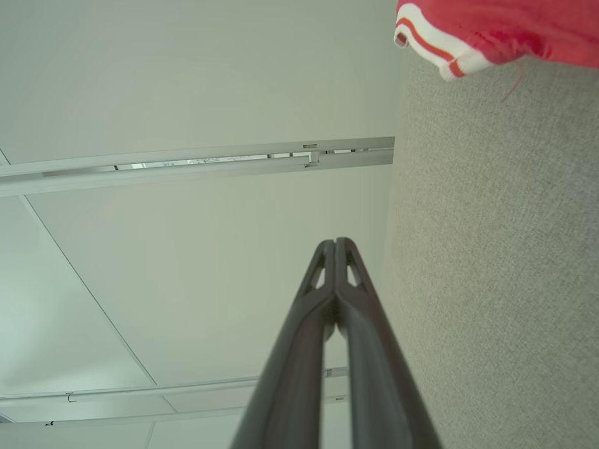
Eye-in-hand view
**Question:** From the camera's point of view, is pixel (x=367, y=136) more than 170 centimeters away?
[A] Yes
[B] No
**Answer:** [B] No

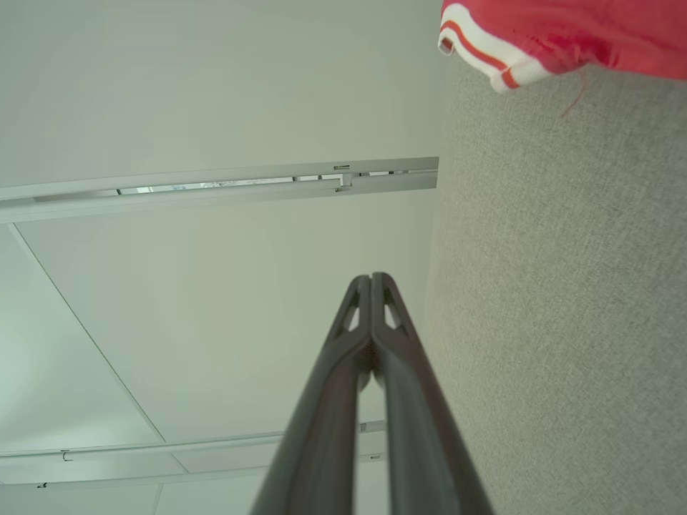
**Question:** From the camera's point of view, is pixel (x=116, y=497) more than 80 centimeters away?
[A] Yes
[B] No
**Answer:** [A] Yes

